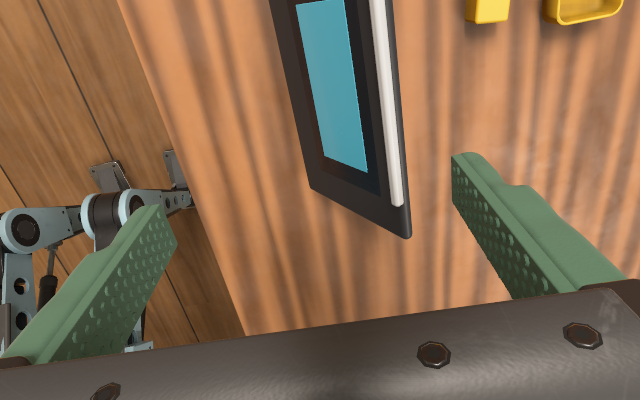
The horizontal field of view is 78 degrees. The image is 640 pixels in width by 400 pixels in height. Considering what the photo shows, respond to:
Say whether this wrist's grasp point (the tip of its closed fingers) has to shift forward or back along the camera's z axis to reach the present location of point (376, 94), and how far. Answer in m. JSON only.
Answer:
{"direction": "forward", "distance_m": 0.102}

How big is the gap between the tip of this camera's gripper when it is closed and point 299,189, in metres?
0.274

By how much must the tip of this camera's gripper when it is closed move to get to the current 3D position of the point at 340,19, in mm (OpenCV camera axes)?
(18, -117, 101)

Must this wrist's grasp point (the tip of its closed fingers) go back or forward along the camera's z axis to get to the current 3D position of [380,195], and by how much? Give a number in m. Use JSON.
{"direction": "forward", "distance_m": 0.146}

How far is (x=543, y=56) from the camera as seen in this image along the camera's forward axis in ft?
1.216

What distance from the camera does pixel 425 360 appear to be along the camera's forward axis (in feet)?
0.184

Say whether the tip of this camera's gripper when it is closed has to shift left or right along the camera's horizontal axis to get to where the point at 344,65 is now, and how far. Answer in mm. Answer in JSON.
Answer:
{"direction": "right", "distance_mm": 22}

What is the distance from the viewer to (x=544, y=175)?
43.1cm

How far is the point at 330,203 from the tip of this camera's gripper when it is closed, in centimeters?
28.4

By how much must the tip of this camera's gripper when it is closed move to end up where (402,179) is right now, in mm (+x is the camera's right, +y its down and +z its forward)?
(62, -15, 120)

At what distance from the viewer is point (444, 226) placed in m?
0.457

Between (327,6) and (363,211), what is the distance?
157 millimetres

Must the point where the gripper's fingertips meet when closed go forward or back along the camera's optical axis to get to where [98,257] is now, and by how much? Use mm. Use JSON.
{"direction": "back", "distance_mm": 30}

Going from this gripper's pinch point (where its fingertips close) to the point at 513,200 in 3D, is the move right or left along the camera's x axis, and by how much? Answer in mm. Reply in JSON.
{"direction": "right", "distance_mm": 59}

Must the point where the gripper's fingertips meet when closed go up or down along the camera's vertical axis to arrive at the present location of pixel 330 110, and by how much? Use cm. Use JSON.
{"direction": "up", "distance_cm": 7.1}

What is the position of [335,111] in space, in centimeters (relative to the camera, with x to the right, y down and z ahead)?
(1.2, -6.8, 30.2)

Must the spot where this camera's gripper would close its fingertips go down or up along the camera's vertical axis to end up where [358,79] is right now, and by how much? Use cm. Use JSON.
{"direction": "up", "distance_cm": 8.2}

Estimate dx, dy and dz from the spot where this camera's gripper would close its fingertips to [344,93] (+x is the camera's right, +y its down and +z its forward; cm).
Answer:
(2.3, -7.7, 13.0)

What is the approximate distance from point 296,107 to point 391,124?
128 millimetres

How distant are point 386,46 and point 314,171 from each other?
16.5cm
